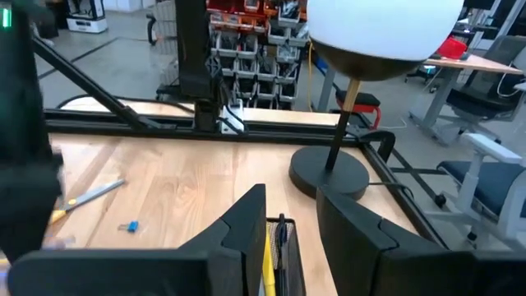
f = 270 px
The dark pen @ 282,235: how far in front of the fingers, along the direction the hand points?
131 mm from the fingertips.

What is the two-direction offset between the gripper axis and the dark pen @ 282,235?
The gripper should go 8 mm to the right and 126 mm down.

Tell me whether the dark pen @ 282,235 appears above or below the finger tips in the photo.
The dark pen @ 282,235 appears below the finger tips in the photo.

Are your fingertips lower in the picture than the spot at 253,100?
Yes.

